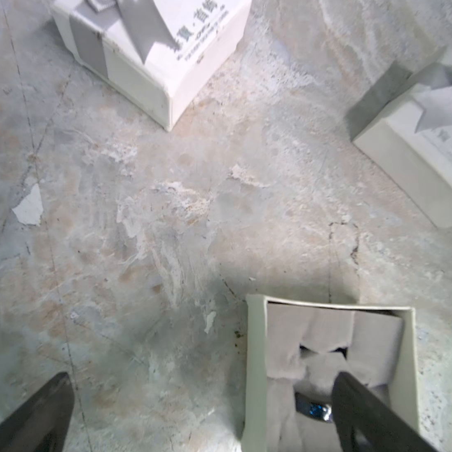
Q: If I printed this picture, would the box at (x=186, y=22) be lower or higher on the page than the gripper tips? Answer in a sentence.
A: In the picture, the box at (x=186, y=22) appears higher than the gripper tips.
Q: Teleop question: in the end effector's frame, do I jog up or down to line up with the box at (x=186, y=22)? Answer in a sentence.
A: In the gripper's frame, pointing straight at the box at (x=186, y=22) requires the gripper to move up.
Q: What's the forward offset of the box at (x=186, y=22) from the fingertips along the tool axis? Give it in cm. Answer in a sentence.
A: The remaining forward travel before the fingers are even with the box at (x=186, y=22) is 10.4 centimeters.
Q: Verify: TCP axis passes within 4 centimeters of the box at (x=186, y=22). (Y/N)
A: N
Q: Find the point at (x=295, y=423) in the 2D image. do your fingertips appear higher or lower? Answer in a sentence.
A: In the 2D image, the fingertips appear higher than the point at (x=295, y=423).
